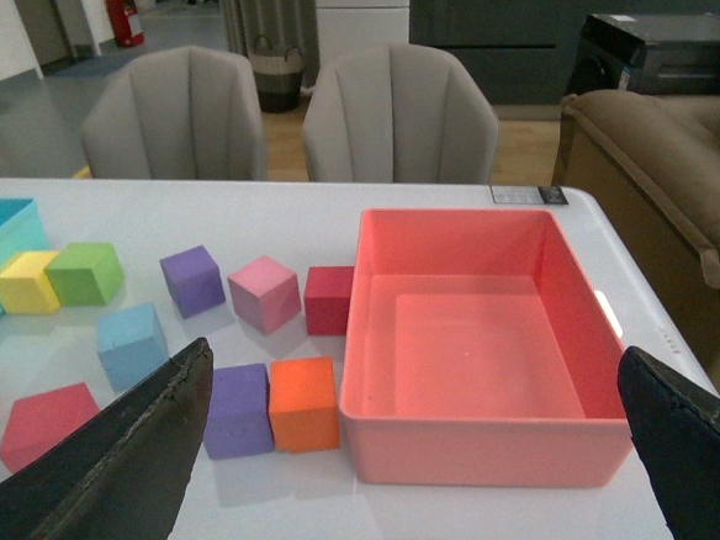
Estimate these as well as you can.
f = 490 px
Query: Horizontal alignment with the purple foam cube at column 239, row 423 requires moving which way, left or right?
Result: Going by the photo, left.
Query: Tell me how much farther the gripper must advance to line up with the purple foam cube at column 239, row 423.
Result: 21.9 centimetres in the pointing direction.
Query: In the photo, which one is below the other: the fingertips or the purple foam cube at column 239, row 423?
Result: The purple foam cube at column 239, row 423 appears below the fingertips in the photo.
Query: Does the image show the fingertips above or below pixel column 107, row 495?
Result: The fingertips appear above pixel column 107, row 495 in the image.
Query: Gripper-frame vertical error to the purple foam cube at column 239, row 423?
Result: The gripper should go 27.7 centimetres down.
